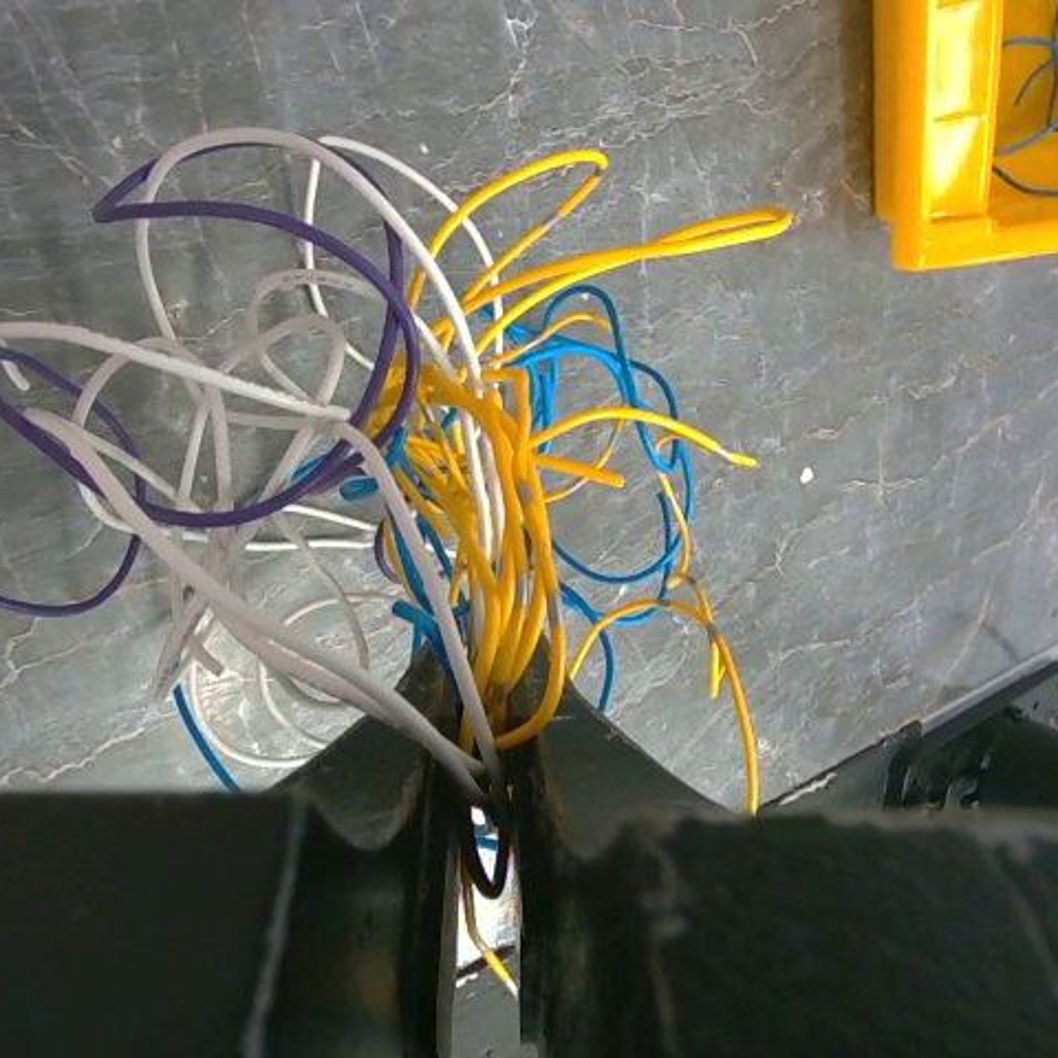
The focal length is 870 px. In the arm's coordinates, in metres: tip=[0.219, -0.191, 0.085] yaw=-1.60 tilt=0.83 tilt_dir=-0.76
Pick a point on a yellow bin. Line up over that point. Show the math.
Yellow bin: pixel (948, 71)
Spot straight below the gripper: (303, 543)
Offset right in the image ≈ 0.195 m
Offset up in the image ≈ 0.120 m
Image right, in the arm's axes = (cos(yaw), sin(yaw)) = (cos(-1.60), sin(-1.60)) = (-0.029, -1.000)
Image up, in the arm's axes = (-sin(yaw), cos(yaw)) = (1.000, -0.029)
Move = offset right * image right + offset up * image up = 0.195 * (-0.029, -1.000) + 0.120 * (1.000, -0.029) = (0.114, -0.198) m
Goal = tip + move = (0.219, -0.191) + (0.114, -0.198) = (0.333, -0.389) m
Length of the move = sqrt(0.114^2 + (-0.198)^2) = 0.228 m
Lined up before the move (within 0.02 m)? 0.228 >= 0.02, so no
